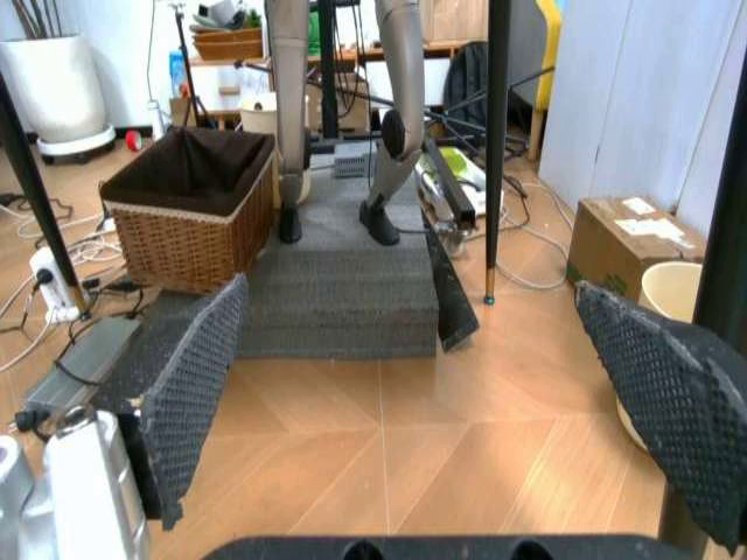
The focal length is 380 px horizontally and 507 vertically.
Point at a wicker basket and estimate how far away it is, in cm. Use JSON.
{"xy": [177, 250], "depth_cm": 100.6}
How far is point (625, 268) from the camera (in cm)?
100.9
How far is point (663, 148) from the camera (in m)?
1.144
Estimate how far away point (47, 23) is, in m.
2.287
